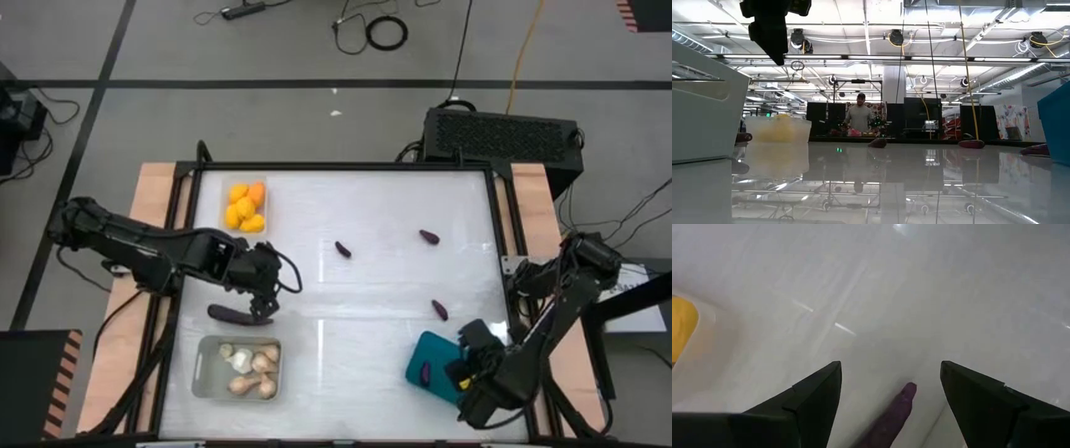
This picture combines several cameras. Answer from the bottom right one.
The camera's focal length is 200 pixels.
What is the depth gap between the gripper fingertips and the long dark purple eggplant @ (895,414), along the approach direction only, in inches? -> 3.7 inches
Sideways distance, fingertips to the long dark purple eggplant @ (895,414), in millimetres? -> Right: 16 millimetres
